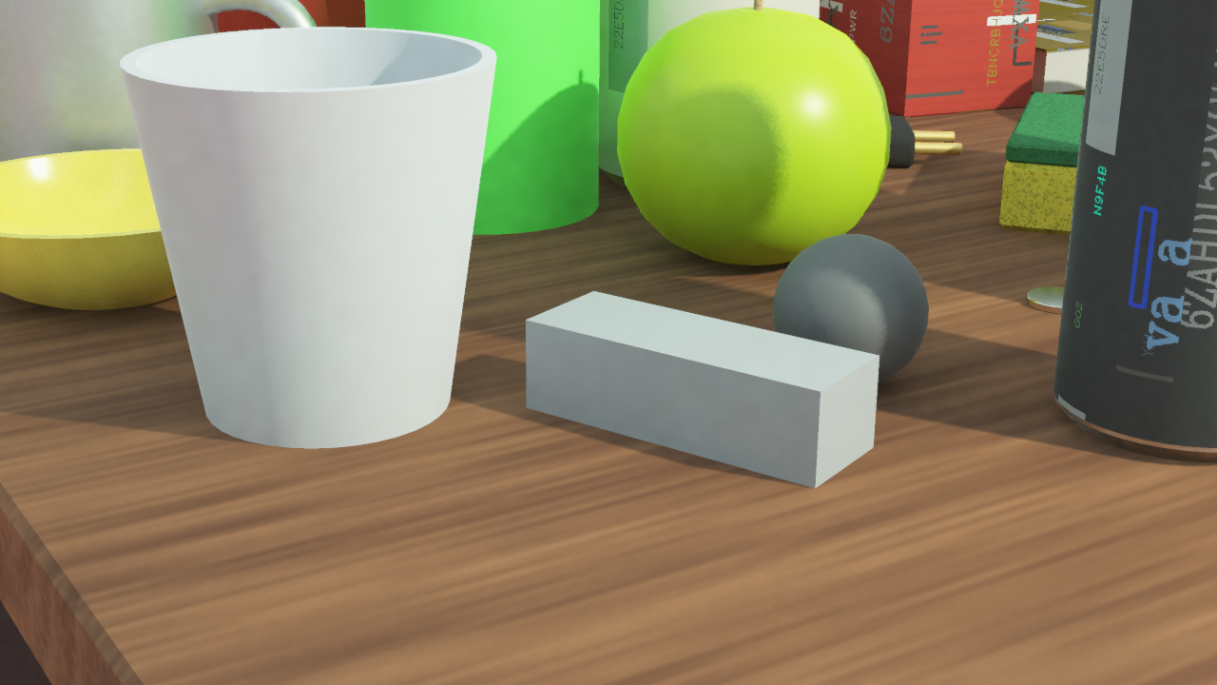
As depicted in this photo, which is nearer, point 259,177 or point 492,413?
point 259,177

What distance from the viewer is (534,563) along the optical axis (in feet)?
0.993

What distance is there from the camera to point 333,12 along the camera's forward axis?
0.588m

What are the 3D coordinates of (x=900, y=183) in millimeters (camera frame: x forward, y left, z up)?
(572, -100, 55)

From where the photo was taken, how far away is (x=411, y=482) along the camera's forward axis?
0.335 meters

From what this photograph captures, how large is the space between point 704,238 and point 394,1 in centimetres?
12.0

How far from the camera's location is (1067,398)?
1.188ft

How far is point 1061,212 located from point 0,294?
1.012 feet

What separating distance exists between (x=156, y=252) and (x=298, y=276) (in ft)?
0.310

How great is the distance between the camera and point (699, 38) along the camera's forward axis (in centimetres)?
45.1

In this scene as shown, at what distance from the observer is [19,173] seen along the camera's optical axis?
47.5 centimetres

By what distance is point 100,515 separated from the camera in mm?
320

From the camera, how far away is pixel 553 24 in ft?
1.618

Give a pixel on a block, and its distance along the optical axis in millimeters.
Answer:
(704,385), 344 millimeters

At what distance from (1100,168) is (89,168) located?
0.954 ft

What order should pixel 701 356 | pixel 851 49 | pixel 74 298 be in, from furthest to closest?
pixel 851 49 > pixel 74 298 > pixel 701 356

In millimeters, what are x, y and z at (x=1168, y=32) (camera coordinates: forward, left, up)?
(322, -108, 60)

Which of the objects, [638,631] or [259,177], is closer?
[638,631]
